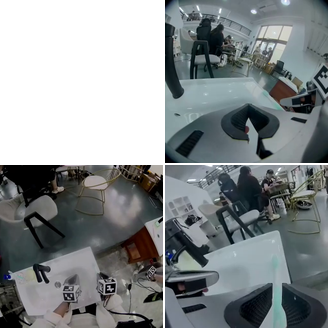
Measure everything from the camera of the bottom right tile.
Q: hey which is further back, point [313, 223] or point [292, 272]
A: point [313, 223]
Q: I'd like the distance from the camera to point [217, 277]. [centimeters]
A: 17.1 centimetres
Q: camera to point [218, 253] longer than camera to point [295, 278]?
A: no
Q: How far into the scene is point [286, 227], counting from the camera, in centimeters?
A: 109.0 centimetres
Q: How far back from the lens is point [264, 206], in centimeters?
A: 127.4 centimetres
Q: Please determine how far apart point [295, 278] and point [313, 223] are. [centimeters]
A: 92.8 centimetres
